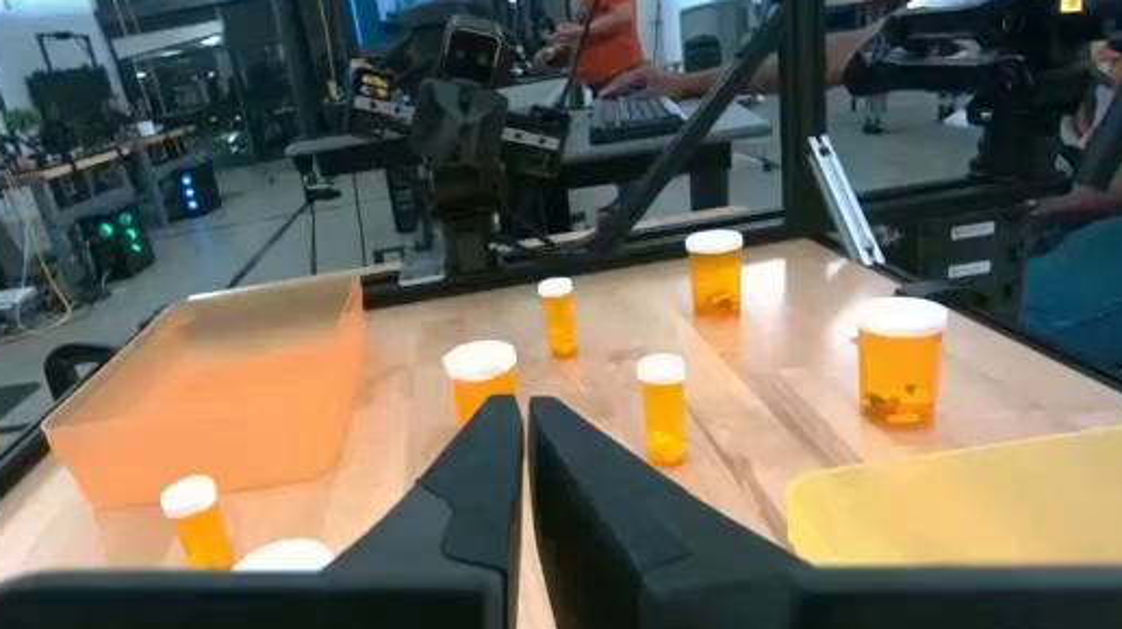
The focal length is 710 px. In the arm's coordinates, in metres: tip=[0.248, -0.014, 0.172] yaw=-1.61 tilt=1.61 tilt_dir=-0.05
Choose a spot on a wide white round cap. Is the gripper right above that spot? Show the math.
Wide white round cap: pixel (897, 315)
Spot straight below the gripper: below the picture
Error right in the picture ~ 0.219 m
Error up in the picture ~ 0.277 m
Picture right, in the arm's axes = (cos(yaw), sin(yaw)) = (cos(-1.61), sin(-1.61)) = (-0.039, -0.999)
Picture up, in the arm's axes = (-sin(yaw), cos(yaw)) = (0.999, -0.039)
Move = error right * picture right + error up * picture up = 0.219 * (-0.039, -0.999) + 0.277 * (0.999, -0.039) = (0.268, -0.230) m
New position = tip + move = (0.248, -0.014) + (0.268, -0.230) = (0.516, -0.244) m
Distance to move = sqrt(0.268**2 + (-0.230)**2) = 0.353 m
Lined up (within 0.02 m)? 0.353 >= 0.02, so no
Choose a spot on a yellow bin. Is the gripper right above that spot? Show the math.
Yellow bin: pixel (1016, 504)
Spot straight below the gripper: below the picture
Error right in the picture ~ 0.188 m
Error up in the picture ~ 0.141 m
Picture right, in the arm's axes = (cos(yaw), sin(yaw)) = (cos(-1.61), sin(-1.61)) = (-0.039, -0.999)
Picture up, in the arm's axes = (-sin(yaw), cos(yaw)) = (0.999, -0.039)
Move = error right * picture right + error up * picture up = 0.188 * (-0.039, -0.999) + 0.141 * (0.999, -0.039) = (0.134, -0.193) m
New position = tip + move = (0.248, -0.014) + (0.134, -0.193) = (0.382, -0.207) m
Distance to move = sqrt(0.134**2 + (-0.193)**2) = 0.235 m
Lined up (within 0.02 m)? 0.235 >= 0.02, so no
